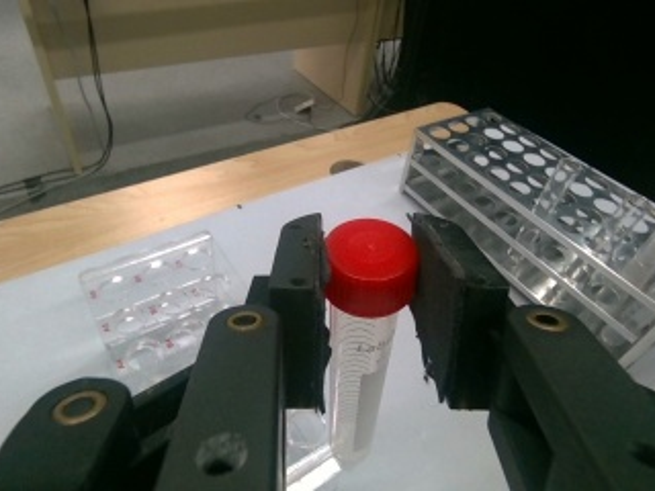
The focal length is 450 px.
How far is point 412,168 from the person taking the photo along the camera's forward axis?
427 mm

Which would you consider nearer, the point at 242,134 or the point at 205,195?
the point at 205,195

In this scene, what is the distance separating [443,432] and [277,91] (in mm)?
2043

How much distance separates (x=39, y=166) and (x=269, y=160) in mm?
1392

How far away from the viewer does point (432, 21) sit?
52.89 inches

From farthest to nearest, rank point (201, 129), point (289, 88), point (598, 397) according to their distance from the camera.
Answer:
point (289, 88) > point (201, 129) > point (598, 397)

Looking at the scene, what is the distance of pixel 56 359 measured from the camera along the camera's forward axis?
0.930ft

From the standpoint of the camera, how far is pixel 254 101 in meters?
2.00

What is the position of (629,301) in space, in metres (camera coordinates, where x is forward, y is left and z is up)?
(0.292, -0.198, -0.037)

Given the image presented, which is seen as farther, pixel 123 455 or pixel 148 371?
pixel 148 371

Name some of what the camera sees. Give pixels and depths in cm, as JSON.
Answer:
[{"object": "long rack", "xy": [543, 209], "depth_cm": 32.8}, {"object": "red cap", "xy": [371, 269], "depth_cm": 9.4}]

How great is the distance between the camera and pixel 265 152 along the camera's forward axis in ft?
1.69

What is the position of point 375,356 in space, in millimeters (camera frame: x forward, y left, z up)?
(112, -12, -28)

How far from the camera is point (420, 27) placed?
1377 mm

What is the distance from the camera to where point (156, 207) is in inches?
16.91

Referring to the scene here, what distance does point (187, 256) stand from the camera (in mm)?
266

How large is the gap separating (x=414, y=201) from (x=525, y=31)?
0.88m

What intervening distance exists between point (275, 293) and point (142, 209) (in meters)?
0.39
